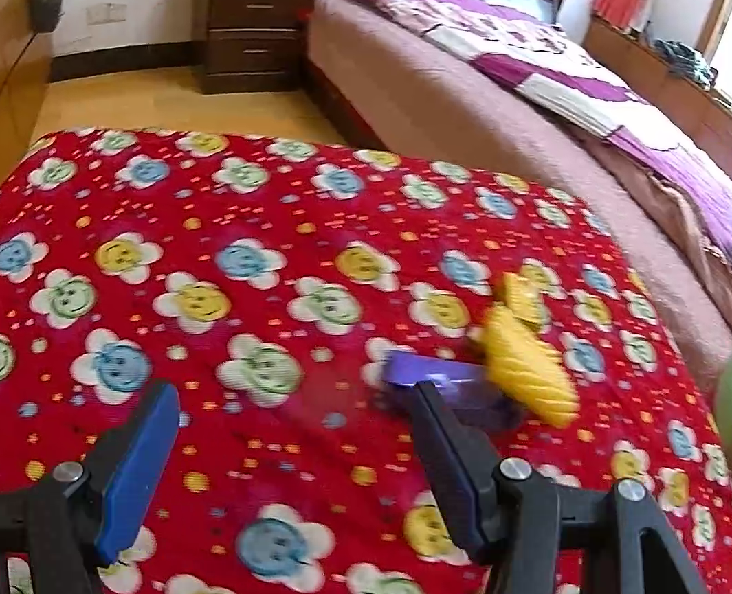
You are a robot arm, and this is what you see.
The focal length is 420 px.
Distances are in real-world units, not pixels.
How far is the spot at x=73, y=496 located from the spot at x=235, y=36?
About 167.8 cm, straight-line.
Is a dark nightstand in the frame?
Yes.
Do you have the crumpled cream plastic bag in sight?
No.
What's the depth of the yellow floor at x=180, y=99 in this frame?
Close to 139.2 cm.
